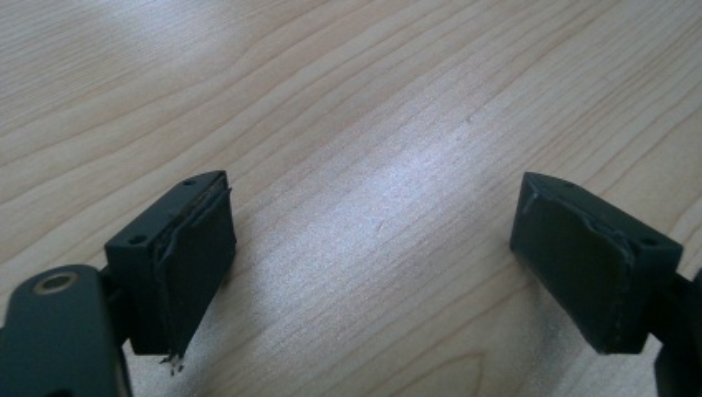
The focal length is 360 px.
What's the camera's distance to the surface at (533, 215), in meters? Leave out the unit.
0.079
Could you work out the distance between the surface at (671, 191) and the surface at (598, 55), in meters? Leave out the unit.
0.058
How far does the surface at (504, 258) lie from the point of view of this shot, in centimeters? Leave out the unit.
10.2
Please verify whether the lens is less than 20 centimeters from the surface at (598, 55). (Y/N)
Y
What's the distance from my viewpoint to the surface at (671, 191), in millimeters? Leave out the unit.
113
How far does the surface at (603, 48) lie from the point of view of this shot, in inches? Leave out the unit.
5.4
